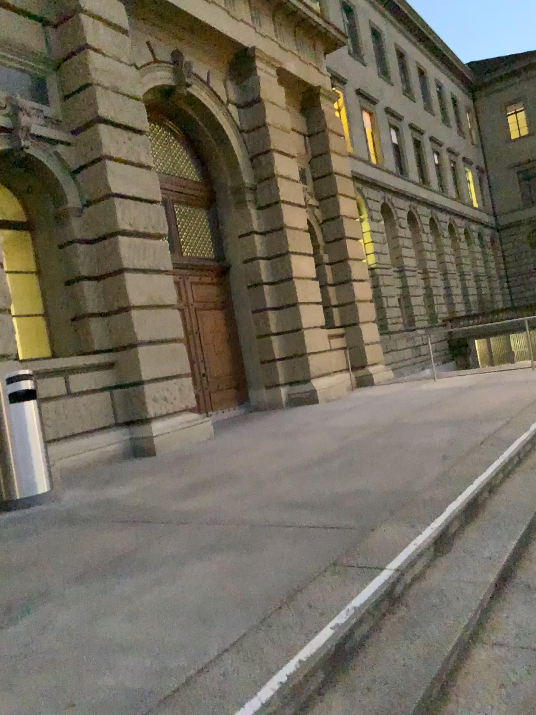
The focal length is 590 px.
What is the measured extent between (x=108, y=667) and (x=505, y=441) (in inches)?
143

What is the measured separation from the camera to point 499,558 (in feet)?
9.65

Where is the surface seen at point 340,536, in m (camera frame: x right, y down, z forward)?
(0.40, 1.00, 3.19)

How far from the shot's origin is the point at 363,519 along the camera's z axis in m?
3.41

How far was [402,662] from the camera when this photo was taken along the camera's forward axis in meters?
2.13

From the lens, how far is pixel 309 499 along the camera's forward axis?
4.04 meters

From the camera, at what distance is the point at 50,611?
2744mm

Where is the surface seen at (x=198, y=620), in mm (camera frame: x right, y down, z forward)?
(-278, 1096, 2412)

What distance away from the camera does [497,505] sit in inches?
146

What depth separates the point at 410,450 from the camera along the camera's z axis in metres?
4.91

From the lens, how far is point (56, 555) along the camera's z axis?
367 cm

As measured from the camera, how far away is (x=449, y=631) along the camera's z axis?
7.53 ft

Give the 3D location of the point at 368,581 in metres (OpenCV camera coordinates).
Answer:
(0.43, 0.99, 2.54)

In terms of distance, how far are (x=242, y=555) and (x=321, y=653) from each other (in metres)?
1.13
